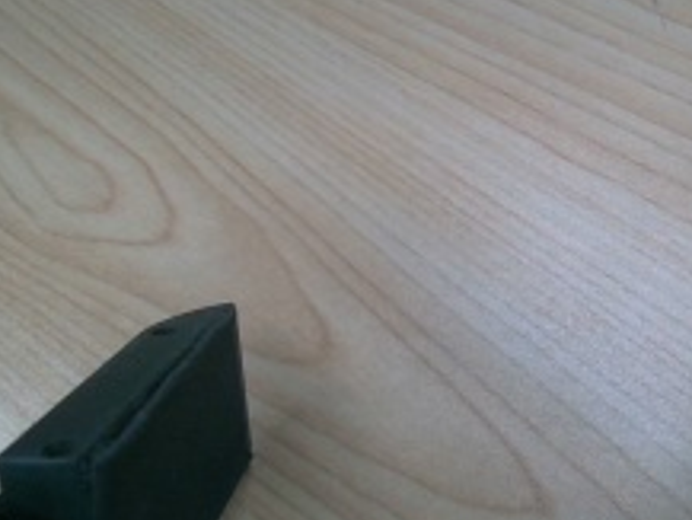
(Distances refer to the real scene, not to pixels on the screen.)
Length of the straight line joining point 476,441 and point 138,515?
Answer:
The distance is about 5.0 centimetres.
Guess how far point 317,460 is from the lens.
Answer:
The camera is 10.1 centimetres from point 317,460.
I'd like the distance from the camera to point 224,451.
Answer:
Depth: 8.3 centimetres.
